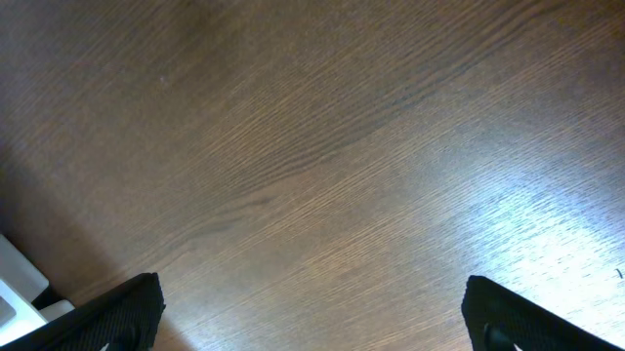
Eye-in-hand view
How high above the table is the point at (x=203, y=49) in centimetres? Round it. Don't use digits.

zero centimetres

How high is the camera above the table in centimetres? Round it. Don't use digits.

twenty-seven centimetres

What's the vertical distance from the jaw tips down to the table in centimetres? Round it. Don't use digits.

nineteen centimetres

